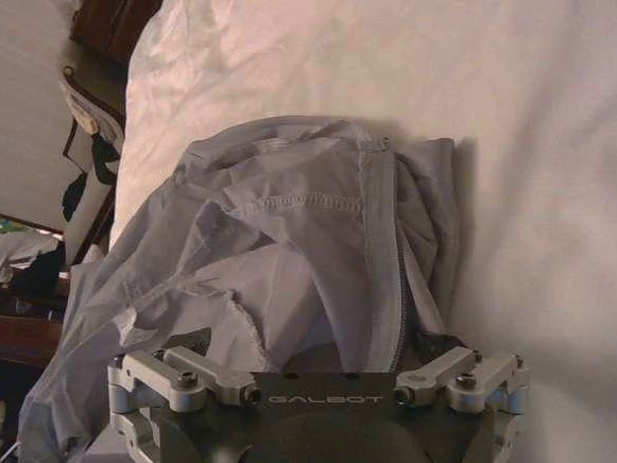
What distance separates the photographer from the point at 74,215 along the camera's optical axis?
350.3 centimetres

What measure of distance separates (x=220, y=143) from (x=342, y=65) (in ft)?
0.465

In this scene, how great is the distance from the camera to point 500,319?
0.207 meters

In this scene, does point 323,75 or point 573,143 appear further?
point 323,75

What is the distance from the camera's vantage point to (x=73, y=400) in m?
0.345

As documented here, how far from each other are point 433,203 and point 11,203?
4.768m

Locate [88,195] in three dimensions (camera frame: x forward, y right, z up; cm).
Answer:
(331.6, -179.4, 29.0)

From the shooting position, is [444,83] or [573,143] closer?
[573,143]

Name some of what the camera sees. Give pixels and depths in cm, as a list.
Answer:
- clothes (274,259): 27.7 cm

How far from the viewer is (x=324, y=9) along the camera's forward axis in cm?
44.6

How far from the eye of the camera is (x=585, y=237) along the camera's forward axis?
19.0 centimetres

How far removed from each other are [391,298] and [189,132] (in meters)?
0.513

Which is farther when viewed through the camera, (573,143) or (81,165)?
(81,165)

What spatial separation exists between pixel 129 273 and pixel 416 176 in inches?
10.32

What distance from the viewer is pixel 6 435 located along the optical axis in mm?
2189

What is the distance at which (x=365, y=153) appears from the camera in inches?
9.89

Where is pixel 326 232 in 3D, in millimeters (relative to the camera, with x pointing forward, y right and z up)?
(232, 10, 0)

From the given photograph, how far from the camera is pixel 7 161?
366.1 centimetres
